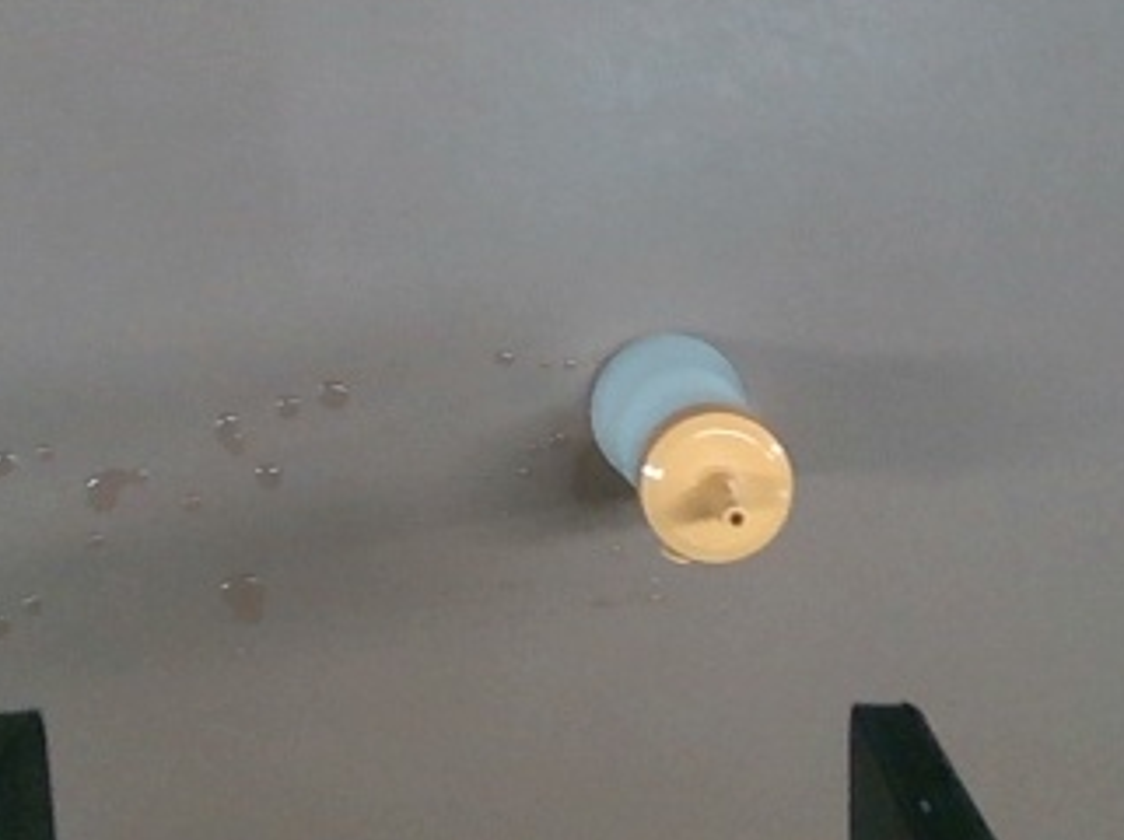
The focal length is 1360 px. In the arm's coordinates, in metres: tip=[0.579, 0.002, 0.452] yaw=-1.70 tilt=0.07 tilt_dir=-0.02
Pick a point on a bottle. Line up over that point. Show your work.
Bottle: pixel (681, 435)
Where the gripper would land: (520, 320)
Error right in the picture ≈ 0.057 m
Error up in the picture ≈ -0.023 m
Picture right, in the arm's axes = (cos(yaw), sin(yaw)) = (cos(-1.70), sin(-1.70)) = (-0.129, -0.992)
Picture up, in the arm's axes = (-sin(yaw), cos(yaw)) = (0.992, -0.129)
Move = error right * picture right + error up * picture up = 0.057 * (-0.129, -0.992) + (-0.023) * (0.992, -0.129) = (-0.030, -0.054) m
Goal = tip + move = (0.579, 0.002) + (-0.030, -0.054) = (0.549, -0.052) m
Length of the move = sqrt((-0.030)^2 + (-0.054)^2) = 0.062 m
Lined up already (within 0.02 m)? 0.062 >= 0.02, so no
